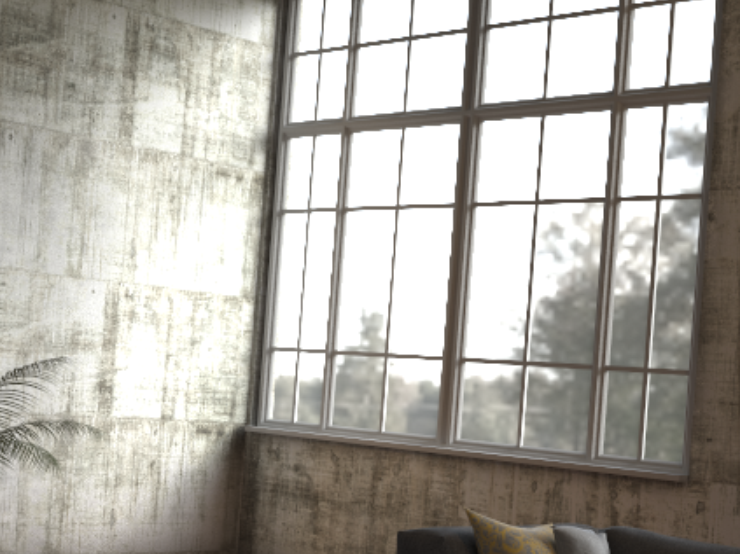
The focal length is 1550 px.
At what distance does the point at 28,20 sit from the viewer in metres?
10.3

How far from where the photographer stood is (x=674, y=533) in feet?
29.5

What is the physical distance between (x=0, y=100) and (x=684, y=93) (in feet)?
14.2

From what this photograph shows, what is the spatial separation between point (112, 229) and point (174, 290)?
69cm

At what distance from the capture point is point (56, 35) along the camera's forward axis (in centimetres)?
1043

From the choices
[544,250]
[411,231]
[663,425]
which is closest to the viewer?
[663,425]

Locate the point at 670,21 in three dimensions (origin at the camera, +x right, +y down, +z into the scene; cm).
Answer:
(179, -152, 946)

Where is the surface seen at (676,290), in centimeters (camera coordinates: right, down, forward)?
(180, 9, 925)

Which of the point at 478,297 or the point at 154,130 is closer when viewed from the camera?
the point at 478,297

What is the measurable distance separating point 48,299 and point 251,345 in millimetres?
1860

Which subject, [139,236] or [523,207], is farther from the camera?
[139,236]

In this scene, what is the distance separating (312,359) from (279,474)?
890mm

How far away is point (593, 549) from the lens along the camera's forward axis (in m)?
5.95

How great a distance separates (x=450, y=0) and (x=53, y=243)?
10.4 ft

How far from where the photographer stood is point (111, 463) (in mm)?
10746

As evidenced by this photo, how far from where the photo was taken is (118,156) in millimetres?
10787

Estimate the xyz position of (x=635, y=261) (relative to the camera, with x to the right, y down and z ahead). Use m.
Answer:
(1.60, -0.09, 9.47)

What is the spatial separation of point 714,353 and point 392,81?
10.9 ft

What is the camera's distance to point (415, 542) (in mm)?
5933

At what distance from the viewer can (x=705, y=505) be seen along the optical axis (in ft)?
29.1

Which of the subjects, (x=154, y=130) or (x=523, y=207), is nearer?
(x=523, y=207)

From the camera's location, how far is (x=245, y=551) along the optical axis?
1152cm

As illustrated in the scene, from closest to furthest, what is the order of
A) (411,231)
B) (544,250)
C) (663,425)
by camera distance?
(663,425) → (544,250) → (411,231)
